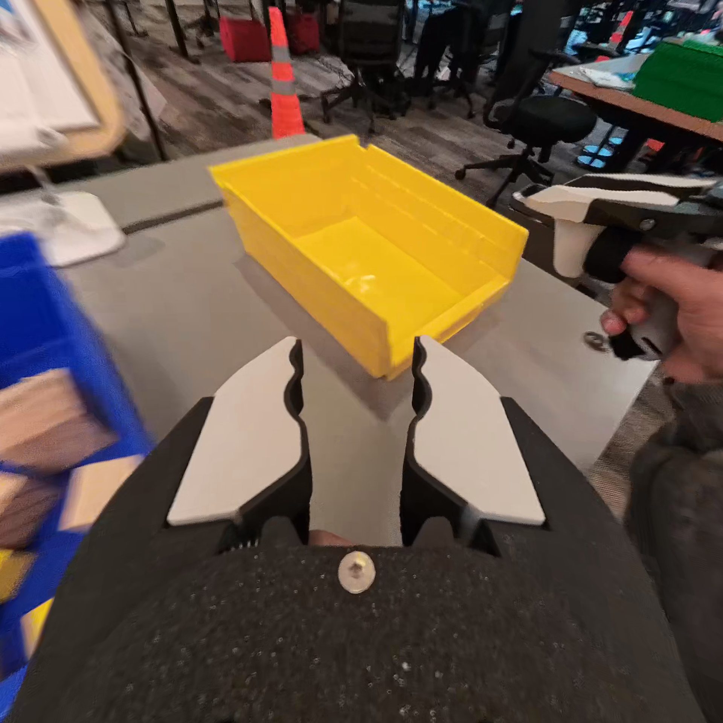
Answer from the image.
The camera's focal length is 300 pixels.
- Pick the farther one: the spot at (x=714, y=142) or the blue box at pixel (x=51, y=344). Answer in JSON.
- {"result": "spot at (x=714, y=142)"}
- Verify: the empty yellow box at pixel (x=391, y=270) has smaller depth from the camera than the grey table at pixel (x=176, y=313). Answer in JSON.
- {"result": false}
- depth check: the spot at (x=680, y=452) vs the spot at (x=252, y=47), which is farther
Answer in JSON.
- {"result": "spot at (x=252, y=47)"}
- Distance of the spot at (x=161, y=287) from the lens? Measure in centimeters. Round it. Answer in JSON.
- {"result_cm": 36}
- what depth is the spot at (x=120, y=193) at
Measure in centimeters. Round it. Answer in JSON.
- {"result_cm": 47}
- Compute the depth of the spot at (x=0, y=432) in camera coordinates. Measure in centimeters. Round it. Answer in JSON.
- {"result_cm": 20}
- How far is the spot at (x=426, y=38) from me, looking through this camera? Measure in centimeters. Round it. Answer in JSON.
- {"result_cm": 277}
